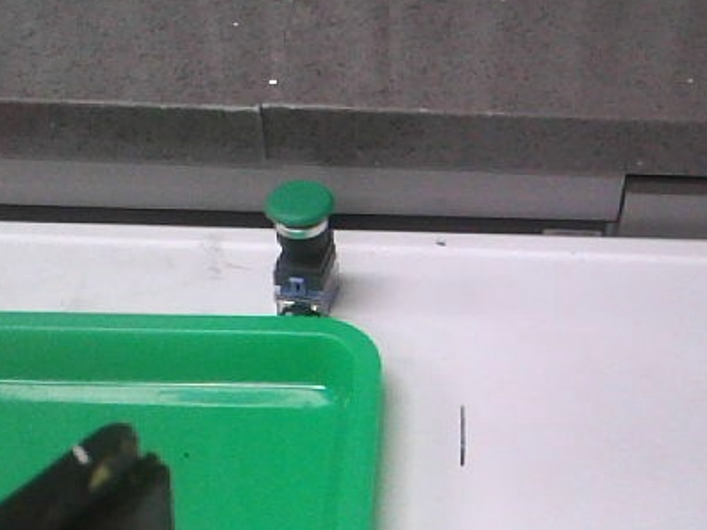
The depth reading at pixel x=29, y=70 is 22.2 inches.
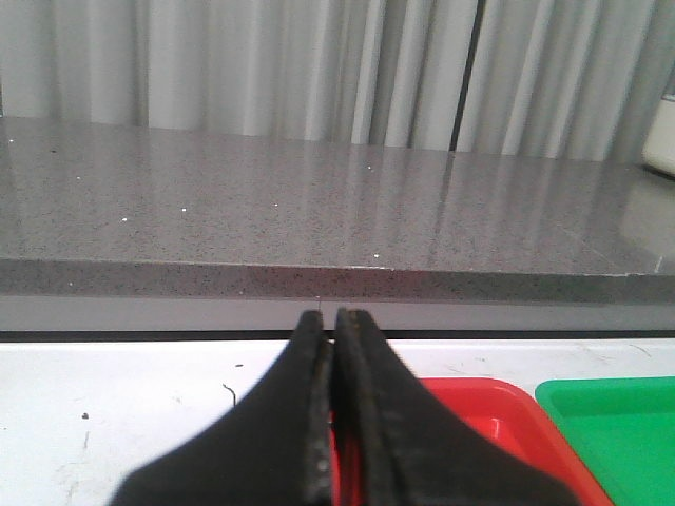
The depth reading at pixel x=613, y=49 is 48.1 inches.
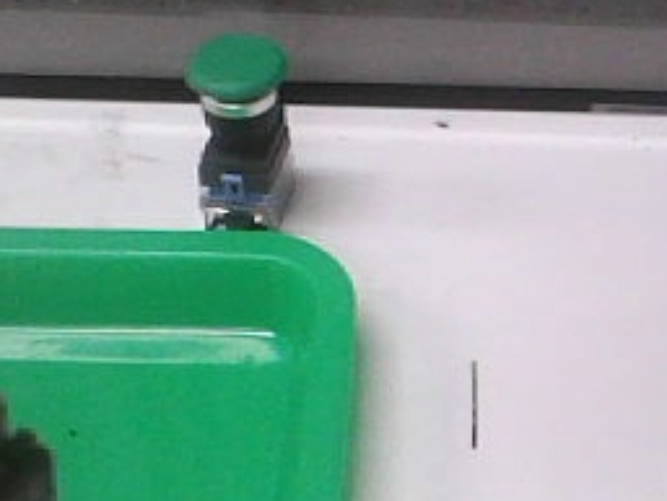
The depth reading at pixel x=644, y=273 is 19.7 inches.
